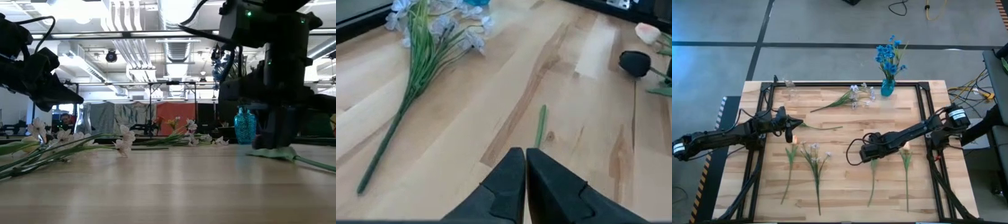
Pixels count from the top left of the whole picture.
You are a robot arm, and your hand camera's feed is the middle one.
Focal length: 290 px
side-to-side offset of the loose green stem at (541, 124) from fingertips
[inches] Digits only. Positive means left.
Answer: -1.3
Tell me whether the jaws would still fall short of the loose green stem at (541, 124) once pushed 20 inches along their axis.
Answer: No.
